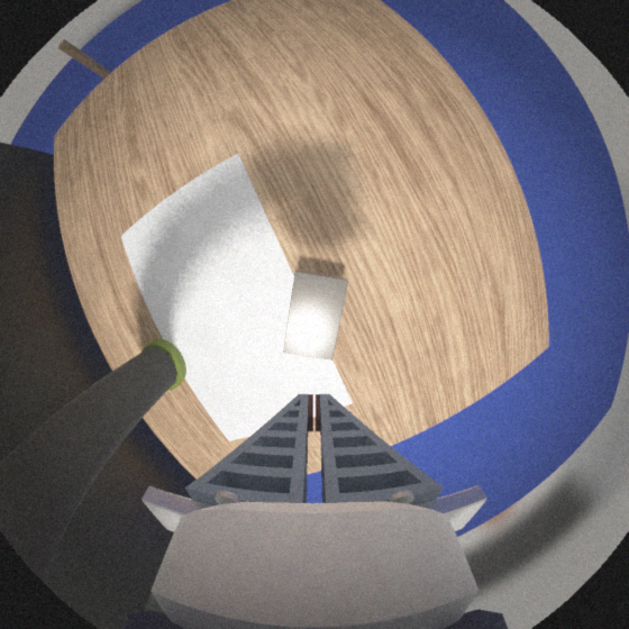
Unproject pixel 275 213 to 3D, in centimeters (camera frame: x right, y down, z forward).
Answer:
(-5.2, -13.6, 29.9)

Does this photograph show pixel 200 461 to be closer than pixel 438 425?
Yes

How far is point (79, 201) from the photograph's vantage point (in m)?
0.276

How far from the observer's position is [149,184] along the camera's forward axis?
28.1 centimetres

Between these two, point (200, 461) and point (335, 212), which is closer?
point (335, 212)

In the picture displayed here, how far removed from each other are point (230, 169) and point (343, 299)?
0.245 metres

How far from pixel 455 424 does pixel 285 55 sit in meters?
2.068

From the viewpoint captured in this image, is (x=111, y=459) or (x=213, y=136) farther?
(x=111, y=459)

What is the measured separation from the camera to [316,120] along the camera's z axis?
264mm

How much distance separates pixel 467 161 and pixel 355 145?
0.191 metres

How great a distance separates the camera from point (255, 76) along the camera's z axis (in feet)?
0.785

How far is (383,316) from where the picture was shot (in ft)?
1.088

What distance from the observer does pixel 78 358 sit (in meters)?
0.327

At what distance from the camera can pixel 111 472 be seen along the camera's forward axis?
281 mm

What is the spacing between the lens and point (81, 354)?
13.41 inches

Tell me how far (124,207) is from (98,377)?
0.375m

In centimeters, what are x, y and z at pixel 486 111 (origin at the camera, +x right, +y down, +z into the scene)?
(121.0, -142.3, 90.2)
